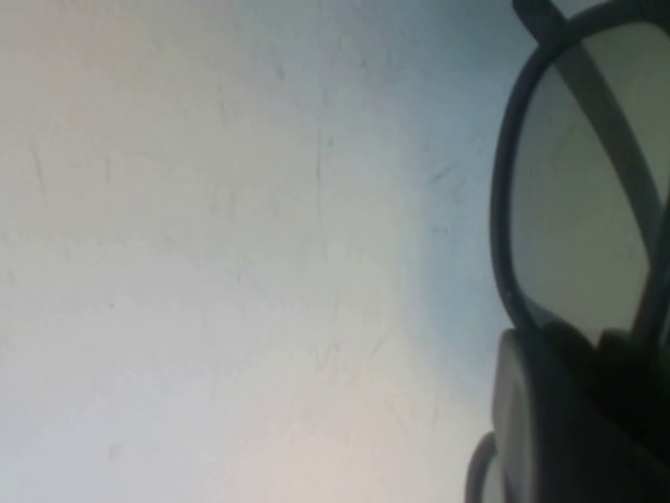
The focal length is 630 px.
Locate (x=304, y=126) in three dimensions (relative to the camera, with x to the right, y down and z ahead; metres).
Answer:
(-0.008, -0.040, 0.181)

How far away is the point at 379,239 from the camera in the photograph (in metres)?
0.191

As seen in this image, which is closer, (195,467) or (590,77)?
(590,77)

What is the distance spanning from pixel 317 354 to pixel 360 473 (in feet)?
0.148

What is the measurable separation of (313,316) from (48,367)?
3.29 inches

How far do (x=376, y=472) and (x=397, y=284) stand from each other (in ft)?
0.216

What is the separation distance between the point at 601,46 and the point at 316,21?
0.249 feet

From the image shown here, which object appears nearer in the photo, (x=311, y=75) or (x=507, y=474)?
(x=507, y=474)

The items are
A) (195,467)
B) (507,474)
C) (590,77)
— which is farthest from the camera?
(195,467)

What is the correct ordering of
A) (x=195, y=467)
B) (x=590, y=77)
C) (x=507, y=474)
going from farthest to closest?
(x=195, y=467)
(x=590, y=77)
(x=507, y=474)

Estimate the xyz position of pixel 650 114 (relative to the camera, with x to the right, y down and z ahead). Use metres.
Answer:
(0.085, -0.040, 0.171)

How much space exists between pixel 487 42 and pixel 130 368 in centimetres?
14.3

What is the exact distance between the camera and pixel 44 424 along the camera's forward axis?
20.3 cm

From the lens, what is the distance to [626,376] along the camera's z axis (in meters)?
0.101

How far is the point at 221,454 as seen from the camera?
0.209 meters

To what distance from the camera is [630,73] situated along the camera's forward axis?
170 millimetres

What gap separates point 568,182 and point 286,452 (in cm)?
12.1

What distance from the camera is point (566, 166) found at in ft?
0.580

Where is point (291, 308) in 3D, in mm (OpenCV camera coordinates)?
(-13, 13, 196)

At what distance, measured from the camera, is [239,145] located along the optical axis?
0.182 metres

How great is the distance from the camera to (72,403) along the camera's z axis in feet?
0.662

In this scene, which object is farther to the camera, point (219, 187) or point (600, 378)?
point (219, 187)

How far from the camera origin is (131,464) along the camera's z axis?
0.208 meters
